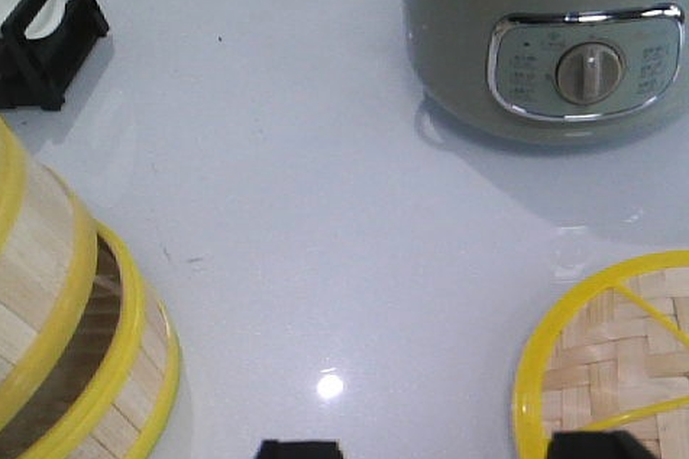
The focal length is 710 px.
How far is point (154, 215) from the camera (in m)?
0.52
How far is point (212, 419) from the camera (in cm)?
41.9
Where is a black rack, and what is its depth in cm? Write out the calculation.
Position in the image: (18, 71)
Edges: (9, 15), (70, 80)
Apparent size = √((70 - 9)² + (80 - 15)²) = 89 px
True size ≈ 7.7 cm
Depth = focal length × true size / apparent size = 710 × 7.7 / 89 = 61.4 cm
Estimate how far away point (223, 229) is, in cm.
51.1
